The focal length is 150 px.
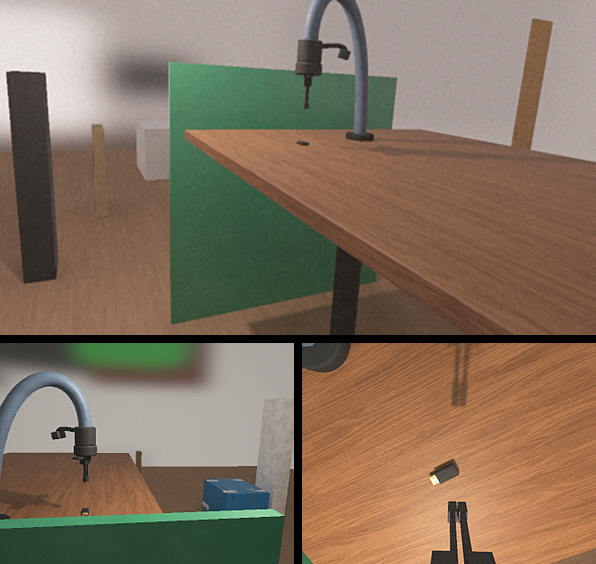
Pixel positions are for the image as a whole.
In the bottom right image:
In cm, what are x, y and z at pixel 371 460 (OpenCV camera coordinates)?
(-12.5, 1.2, 24.7)

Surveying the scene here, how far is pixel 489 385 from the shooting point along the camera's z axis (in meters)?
0.218

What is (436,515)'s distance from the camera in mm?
272

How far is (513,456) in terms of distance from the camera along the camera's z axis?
0.802 feet

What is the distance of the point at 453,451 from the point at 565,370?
0.635ft

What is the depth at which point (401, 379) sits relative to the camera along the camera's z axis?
0.217 meters

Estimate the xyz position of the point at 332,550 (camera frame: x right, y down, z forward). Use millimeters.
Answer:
(-221, 184, 291)

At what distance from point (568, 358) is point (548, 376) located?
0.034 m

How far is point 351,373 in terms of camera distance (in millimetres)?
215

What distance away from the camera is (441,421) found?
0.758 ft

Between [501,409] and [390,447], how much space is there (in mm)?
180

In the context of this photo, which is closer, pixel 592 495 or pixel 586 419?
pixel 586 419

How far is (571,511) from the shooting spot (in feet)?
0.883

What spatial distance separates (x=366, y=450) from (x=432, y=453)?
0.104m

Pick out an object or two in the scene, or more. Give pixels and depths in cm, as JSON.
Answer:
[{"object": "plug", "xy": [444, 474], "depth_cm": 24.3}]

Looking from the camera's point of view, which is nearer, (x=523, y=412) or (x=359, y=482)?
(x=523, y=412)

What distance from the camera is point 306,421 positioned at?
9.11 inches
